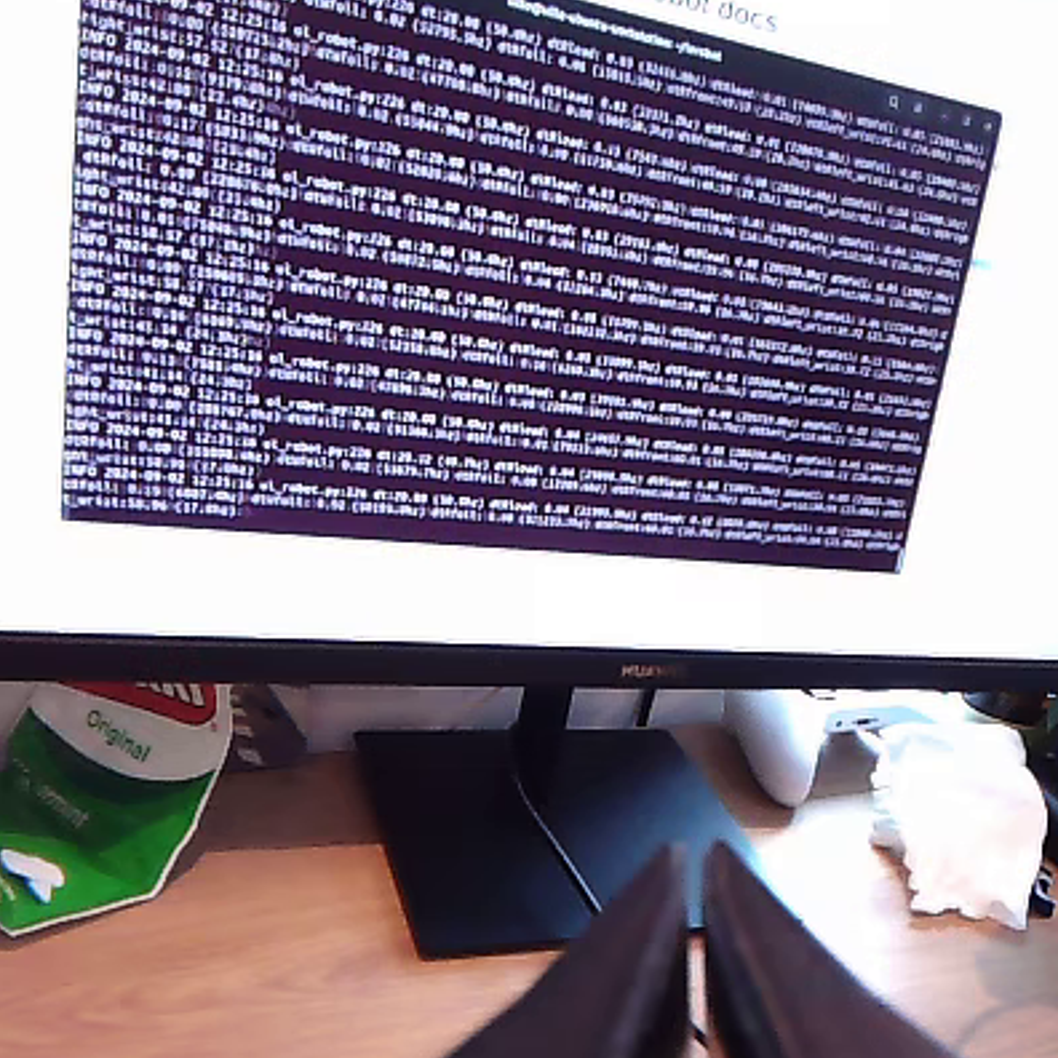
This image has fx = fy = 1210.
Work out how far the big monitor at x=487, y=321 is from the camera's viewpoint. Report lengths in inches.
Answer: approx. 18.1 inches
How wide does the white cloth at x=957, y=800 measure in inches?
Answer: approx. 3.6 inches
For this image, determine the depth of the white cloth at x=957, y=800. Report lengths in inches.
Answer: approx. 25.5 inches
